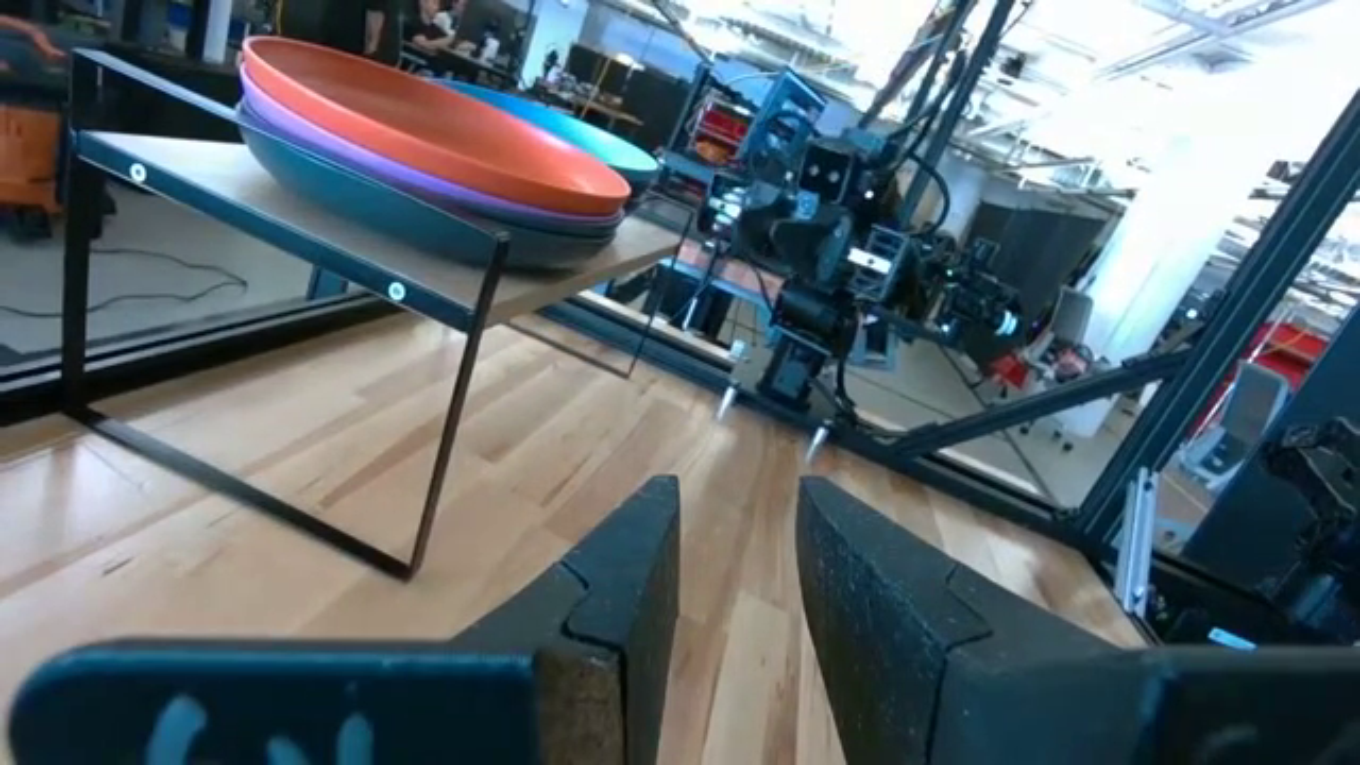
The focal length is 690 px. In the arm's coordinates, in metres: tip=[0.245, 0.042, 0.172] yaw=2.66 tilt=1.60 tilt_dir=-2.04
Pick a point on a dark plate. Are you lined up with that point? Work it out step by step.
Dark plate: pixel (341, 179)
Spot straight below the gripper: below the picture
Error right in the picture ≈ -0.177 m
Error up in the picture ≈ 0.235 m
Picture right, in the arm's axes = (cos(yaw), sin(yaw)) = (cos(2.66), sin(2.66)) = (-0.886, 0.463)
Picture up, in the arm's axes = (-sin(yaw), cos(yaw)) = (-0.463, -0.886)
Move = error right × picture right + error up × picture up = -0.177 × (-0.886, 0.463) + 0.235 × (-0.463, -0.886) = (0.048, -0.290) m
Target = tip + move = (0.245, 0.042) + (0.048, -0.290) = (0.293, -0.248) m
Distance to move = √(0.048² + (-0.290)²) = 0.294 m
Lined up (within 0.02 m)? 0.294 ≥ 0.02, so no
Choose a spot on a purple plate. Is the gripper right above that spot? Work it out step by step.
Purple plate: pixel (419, 179)
Spot straight below the gripper: below the picture
Error right in the picture ≈ -0.145 m
Error up in the picture ≈ 0.243 m
Picture right, in the arm's axes = (cos(yaw), sin(yaw)) = (cos(2.66), sin(2.66)) = (-0.886, 0.463)
Picture up, in the arm's axes = (-sin(yaw), cos(yaw)) = (-0.463, -0.886)
Move = error right × picture right + error up × picture up = -0.145 × (-0.886, 0.463) + 0.243 × (-0.463, -0.886) = (0.016, -0.282) m
Target = tip + move = (0.245, 0.042) + (0.016, -0.282) = (0.261, -0.240) m
Distance to move = √(0.016² + (-0.282)²) = 0.282 m
Lined up (within 0.02 m)? 0.282 ≥ 0.02, so no
